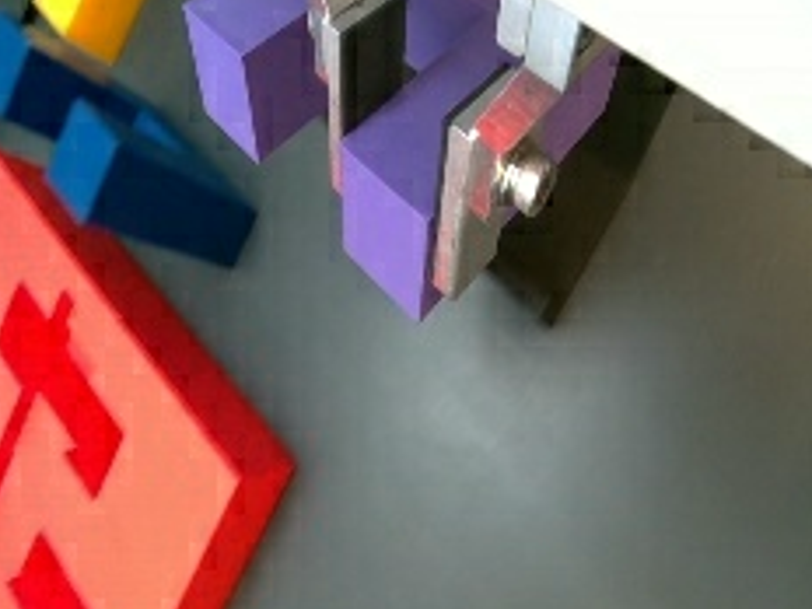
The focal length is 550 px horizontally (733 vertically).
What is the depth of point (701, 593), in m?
0.220
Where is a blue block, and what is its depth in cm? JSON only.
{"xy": [141, 180], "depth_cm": 23.8}
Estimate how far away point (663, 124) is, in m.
0.236
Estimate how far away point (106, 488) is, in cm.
27.3
